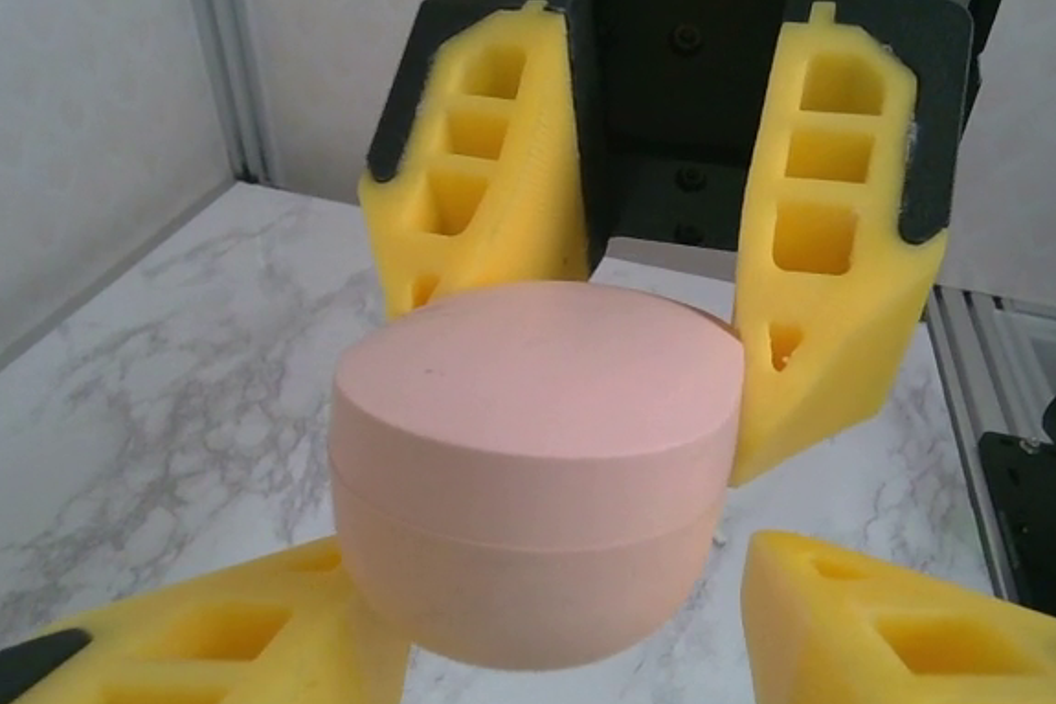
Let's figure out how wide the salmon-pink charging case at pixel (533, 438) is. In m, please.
About 0.038 meters across.
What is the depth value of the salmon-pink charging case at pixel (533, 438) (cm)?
5.9 centimeters from the camera.
